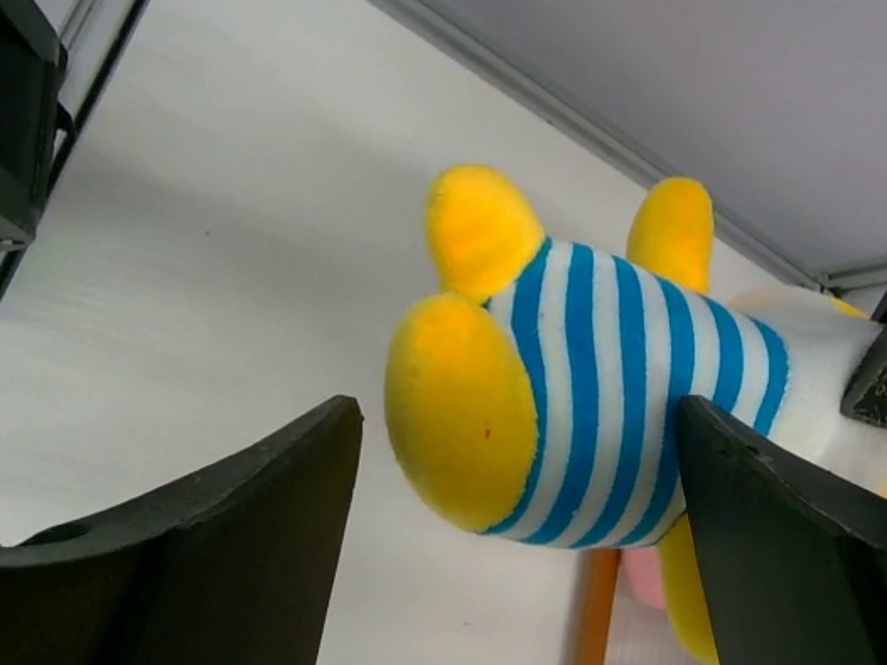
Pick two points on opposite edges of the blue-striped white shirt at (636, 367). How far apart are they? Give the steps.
Actual size ≈ 6.3 cm
Edges: (636, 266), (638, 543)
Apparent size = √((638 - 636)² + (543 - 266)²) = 277 px
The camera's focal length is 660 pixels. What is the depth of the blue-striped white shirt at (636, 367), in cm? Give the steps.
Depth = focal length × actual size / apparent size = 660 × 6.3 / 277 = 15.0 cm
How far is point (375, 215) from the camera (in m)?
0.397
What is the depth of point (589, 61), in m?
0.536
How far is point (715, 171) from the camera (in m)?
0.640
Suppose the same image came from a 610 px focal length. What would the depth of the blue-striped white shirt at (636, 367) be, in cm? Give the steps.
Depth = focal length × actual size / apparent size = 610 × 6.3 / 277 = 13.9 cm
